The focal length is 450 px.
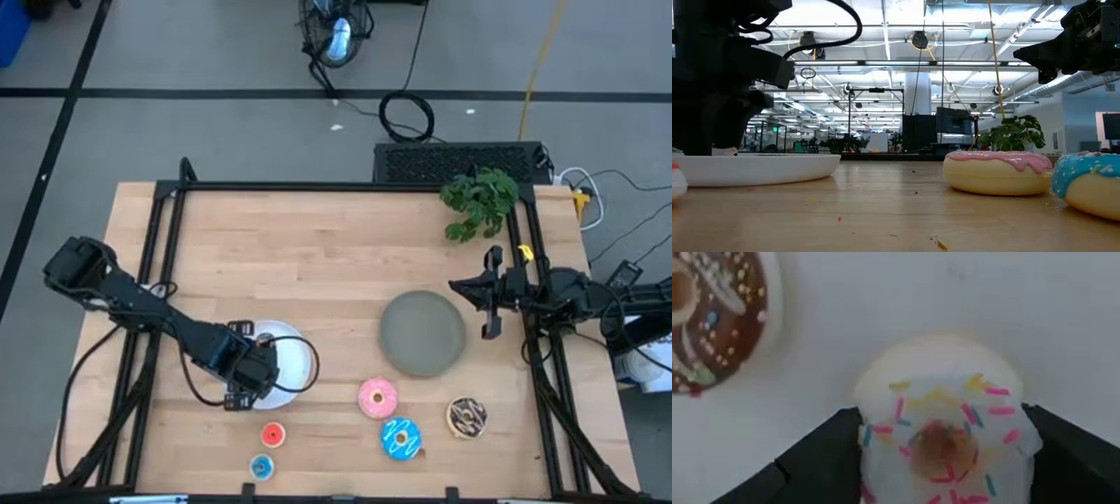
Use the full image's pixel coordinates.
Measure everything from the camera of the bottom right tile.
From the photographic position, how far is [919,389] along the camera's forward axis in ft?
0.296

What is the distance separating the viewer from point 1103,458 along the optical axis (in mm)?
78

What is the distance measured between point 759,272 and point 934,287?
0.038 meters

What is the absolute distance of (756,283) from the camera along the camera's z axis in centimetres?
9.5

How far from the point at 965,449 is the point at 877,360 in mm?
28

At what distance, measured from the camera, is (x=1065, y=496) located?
0.082 meters

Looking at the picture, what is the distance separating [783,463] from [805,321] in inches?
1.46

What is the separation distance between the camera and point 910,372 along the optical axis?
9.3 cm

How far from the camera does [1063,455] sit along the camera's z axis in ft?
0.269

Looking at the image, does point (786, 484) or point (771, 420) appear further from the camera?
point (771, 420)

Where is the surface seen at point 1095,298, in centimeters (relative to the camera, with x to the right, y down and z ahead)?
(4.4, -1.8, 9.9)

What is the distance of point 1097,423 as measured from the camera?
10.8 centimetres

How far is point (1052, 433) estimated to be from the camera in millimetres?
89

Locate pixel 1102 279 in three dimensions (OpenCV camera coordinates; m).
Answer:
(0.045, -0.022, 0.098)

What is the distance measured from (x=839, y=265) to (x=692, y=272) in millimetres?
32

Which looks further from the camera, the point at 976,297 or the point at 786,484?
the point at 976,297

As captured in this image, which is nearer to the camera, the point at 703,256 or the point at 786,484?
the point at 786,484
